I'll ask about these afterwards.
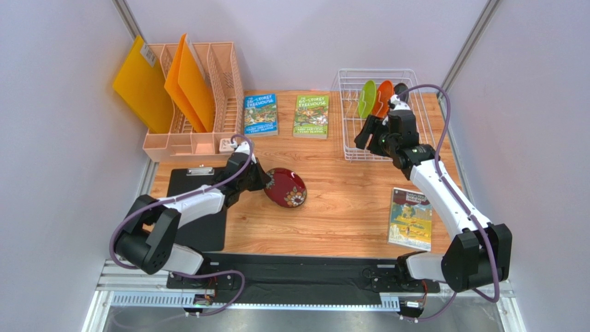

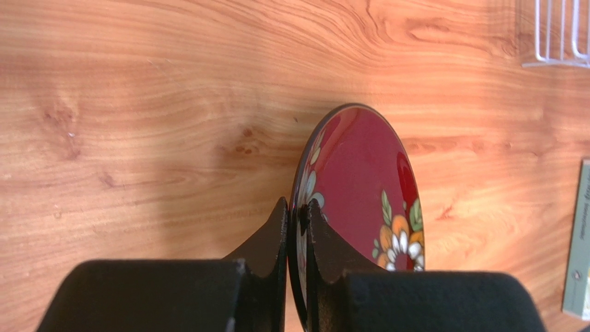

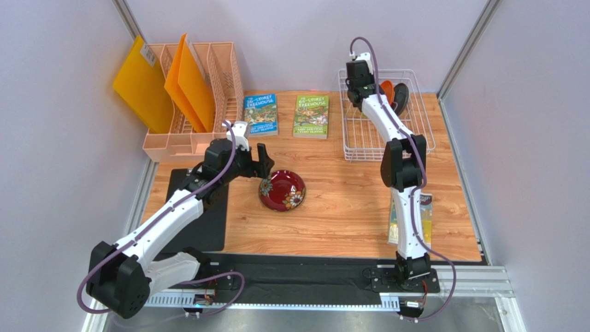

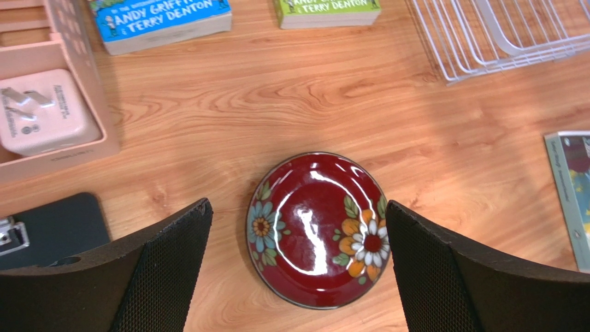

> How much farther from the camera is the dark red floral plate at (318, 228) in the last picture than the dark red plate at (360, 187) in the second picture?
12.6 centimeters.
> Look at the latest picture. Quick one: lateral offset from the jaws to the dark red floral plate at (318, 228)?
2.1 centimeters right.
